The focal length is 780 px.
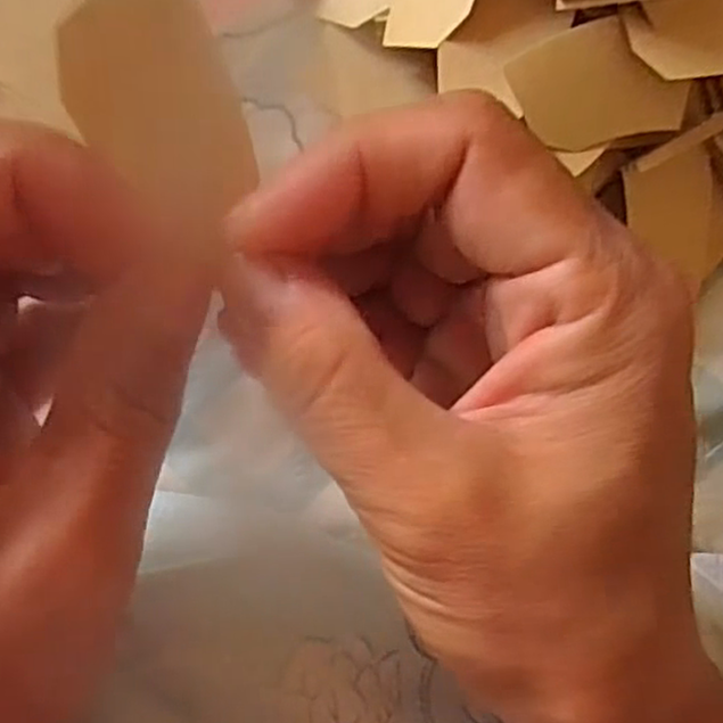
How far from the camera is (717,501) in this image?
0.242 m

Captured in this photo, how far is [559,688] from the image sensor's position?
12.7 cm

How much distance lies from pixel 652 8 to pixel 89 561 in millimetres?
173

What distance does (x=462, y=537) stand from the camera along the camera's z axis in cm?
12.5

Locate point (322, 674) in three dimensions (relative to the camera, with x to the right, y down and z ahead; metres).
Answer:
(-0.010, 0.077, 0.180)

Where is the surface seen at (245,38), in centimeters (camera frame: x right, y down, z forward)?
(-3.3, -8.5, 23.0)

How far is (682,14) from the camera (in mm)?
199

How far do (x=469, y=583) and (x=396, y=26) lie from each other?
0.150m

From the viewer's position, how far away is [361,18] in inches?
8.67

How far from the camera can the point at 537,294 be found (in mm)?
133

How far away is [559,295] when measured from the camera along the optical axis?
13.1 centimetres

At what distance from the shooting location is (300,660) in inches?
7.07

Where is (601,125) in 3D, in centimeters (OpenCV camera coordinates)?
(5.7, -5.4, 20.6)

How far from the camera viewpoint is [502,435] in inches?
5.09
